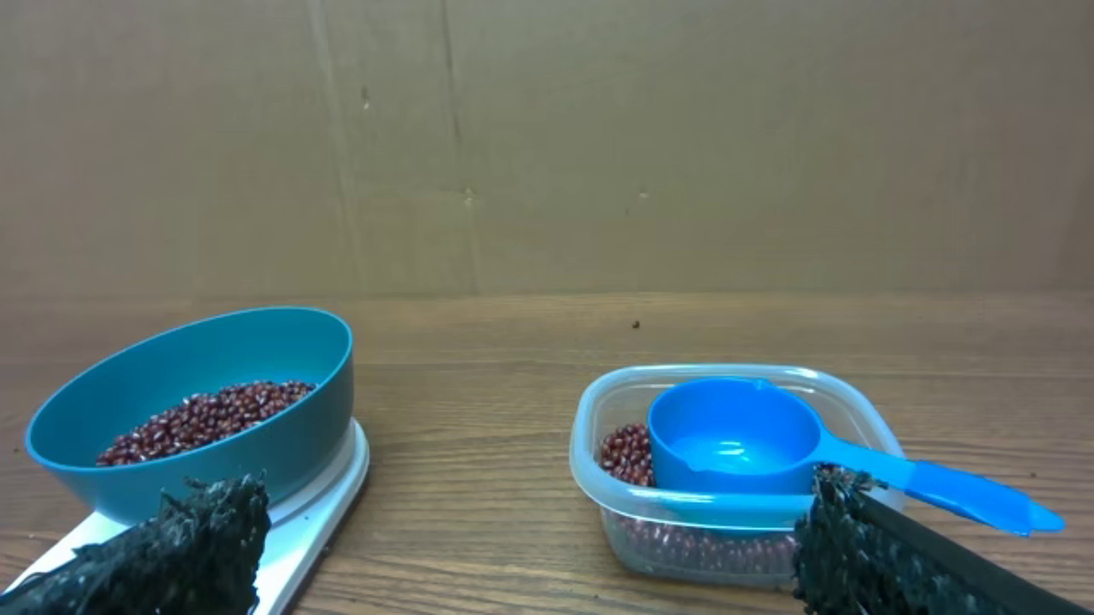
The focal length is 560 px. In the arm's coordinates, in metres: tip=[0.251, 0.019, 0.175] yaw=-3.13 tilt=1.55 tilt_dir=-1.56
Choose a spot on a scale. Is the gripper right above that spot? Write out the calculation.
Scale: pixel (305, 518)
Going straight down, the gripper lands: below the picture
Gap right in the picture: about -0.150 m
Gap up in the picture: about 0.165 m
Picture right, in the arm's axes = (cos(yaw), sin(yaw)) = (cos(-3.13), sin(-3.13)) = (-1.000, -0.012)
Picture up, in the arm's axes = (-sin(yaw), cos(yaw)) = (0.012, -1.000)
Move = gap right * picture right + gap up * picture up = -0.150 * (-1.000, -0.012) + 0.165 * (0.012, -1.000) = (0.152, -0.163) m
Goal = tip + move = (0.251, 0.019) + (0.152, -0.163) = (0.403, -0.144) m
Length of the move = sqrt(0.152^2 + (-0.163)^2) = 0.223 m
Lined up (within 0.02 m)? 0.223 >= 0.02, so no
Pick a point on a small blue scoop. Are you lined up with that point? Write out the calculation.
Small blue scoop: pixel (742, 438)
Going straight down, the gripper lands: below the picture
Gap right in the picture: about 0.105 m
Gap up in the picture: about 0.186 m
Picture right, in the arm's axes = (cos(yaw), sin(yaw)) = (cos(-3.13), sin(-3.13)) = (-1.000, -0.012)
Picture up, in the arm's axes = (-sin(yaw), cos(yaw)) = (0.012, -1.000)
Move = gap right * picture right + gap up * picture up = 0.105 * (-1.000, -0.012) + 0.186 * (0.012, -1.000) = (-0.103, -0.187) m
Goal = tip + move = (0.251, 0.019) + (-0.103, -0.187) = (0.148, -0.168) m
Length of the move = sqrt((-0.103)^2 + (-0.187)^2) = 0.213 m
Lined up (within 0.02 m)? 0.213 >= 0.02, so no
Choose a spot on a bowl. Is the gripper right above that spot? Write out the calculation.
Bowl: pixel (279, 344)
Going straight down, the gripper lands: below the picture
Gap right in the picture: about -0.199 m
Gap up in the picture: about 0.274 m
Picture right, in the arm's axes = (cos(yaw), sin(yaw)) = (cos(-3.13), sin(-3.13)) = (-1.000, -0.012)
Picture up, in the arm's axes = (-sin(yaw), cos(yaw)) = (0.012, -1.000)
Move = gap right * picture right + gap up * picture up = -0.199 * (-1.000, -0.012) + 0.274 * (0.012, -1.000) = (0.202, -0.272) m
Goal = tip + move = (0.251, 0.019) + (0.202, -0.272) = (0.453, -0.253) m
Length of the move = sqrt(0.202^2 + (-0.272)^2) = 0.339 m
Lined up (within 0.02 m)? 0.339 >= 0.02, so no
